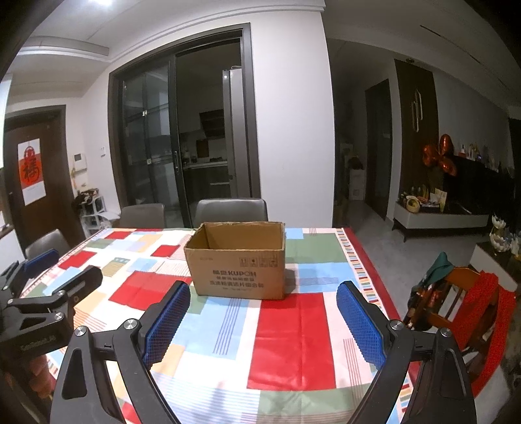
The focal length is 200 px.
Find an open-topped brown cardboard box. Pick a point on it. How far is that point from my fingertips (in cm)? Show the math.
Where the fingertips would meet: at (265, 279), depth ≈ 12.9 cm
Open-topped brown cardboard box: at (238, 271), depth ≈ 44.2 cm
Forward = object depth - fingertip depth = 44.2 - 12.9 = 31.3 cm
Right of the fingertips ≈ -5.8 cm
Down from the fingertips ≈ 6.8 cm
Distance = √(forward² + right² + down²) = √(31.3² + (-5.8)² + 6.8²) = 32.6 cm
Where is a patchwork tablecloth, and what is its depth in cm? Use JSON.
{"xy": [293, 333], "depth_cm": 37.8}
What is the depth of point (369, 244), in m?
2.043
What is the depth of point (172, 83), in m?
1.353
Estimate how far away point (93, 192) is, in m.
1.649
